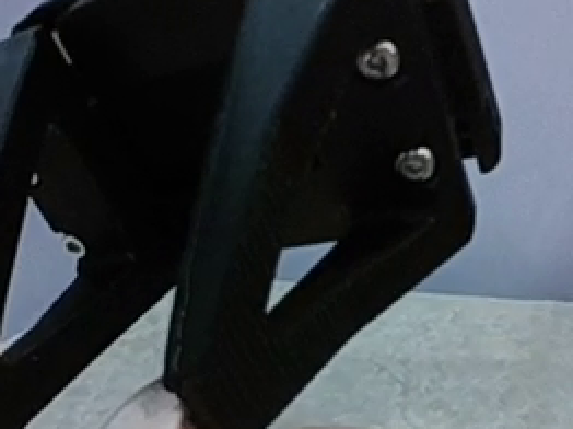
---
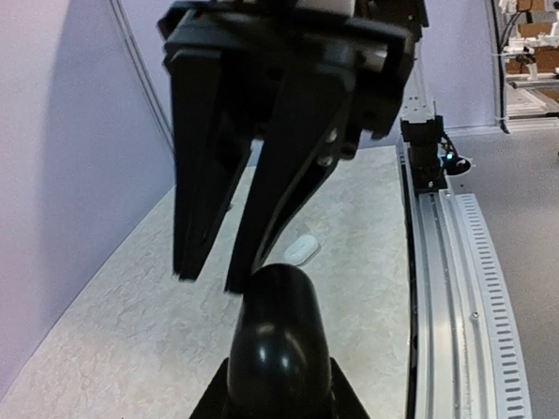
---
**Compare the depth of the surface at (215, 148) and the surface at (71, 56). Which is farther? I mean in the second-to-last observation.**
surface at (71, 56)

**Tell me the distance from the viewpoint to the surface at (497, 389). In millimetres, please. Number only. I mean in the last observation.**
249

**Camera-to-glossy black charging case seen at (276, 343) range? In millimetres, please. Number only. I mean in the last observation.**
67

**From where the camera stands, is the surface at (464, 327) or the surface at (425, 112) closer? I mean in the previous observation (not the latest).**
surface at (425, 112)

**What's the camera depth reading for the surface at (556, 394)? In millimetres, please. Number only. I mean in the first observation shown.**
628

